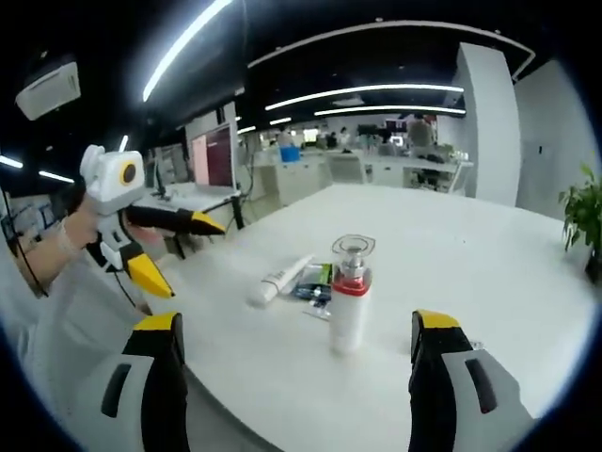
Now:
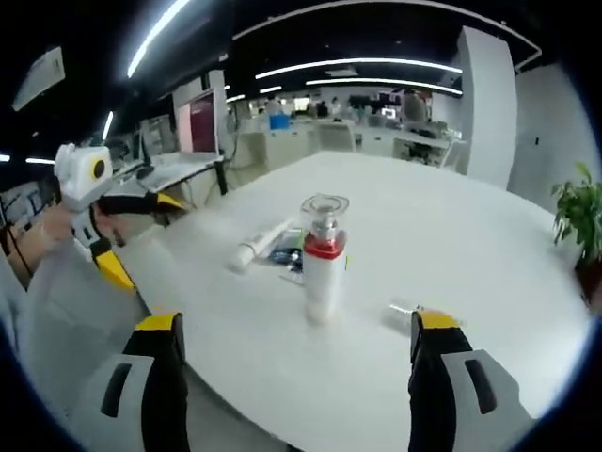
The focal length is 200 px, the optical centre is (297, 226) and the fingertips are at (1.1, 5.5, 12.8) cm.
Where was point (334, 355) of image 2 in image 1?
[359, 385]
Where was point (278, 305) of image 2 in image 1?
[303, 340]
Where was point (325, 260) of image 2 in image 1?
[353, 297]
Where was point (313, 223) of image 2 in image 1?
[343, 263]
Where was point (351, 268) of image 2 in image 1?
[375, 302]
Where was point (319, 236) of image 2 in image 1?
[347, 275]
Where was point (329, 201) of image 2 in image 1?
[357, 241]
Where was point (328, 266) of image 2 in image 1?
[356, 302]
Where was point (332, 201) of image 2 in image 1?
[360, 242]
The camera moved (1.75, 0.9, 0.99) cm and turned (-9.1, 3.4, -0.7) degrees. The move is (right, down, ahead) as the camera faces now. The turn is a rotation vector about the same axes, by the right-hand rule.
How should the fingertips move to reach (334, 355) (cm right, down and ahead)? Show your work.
Match in image 1: (359, 385)
Lens distortion: too large to triangulate
Estimated depth ~ 20.3 cm
Right of the camera ~ 4.4 cm
Down from the camera ~ 15.6 cm
Offset = (right, down, depth) - fingertips = (4.4, 15.6, 20.3) - (1.1, 5.5, 12.8) = (3.3, 10.1, 7.5) cm
Between the fingers? no
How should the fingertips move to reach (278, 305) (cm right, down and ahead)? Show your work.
Match in image 1: (303, 340)
Lens distortion: too large to triangulate
Estimated depth ~ 27.5 cm
Right of the camera ~ -2.8 cm
Down from the camera ~ 11.5 cm
Offset = (right, down, depth) - fingertips = (-2.8, 11.5, 27.5) - (1.1, 5.5, 12.8) = (-3.9, 6.0, 14.7) cm
Between the fingers? no
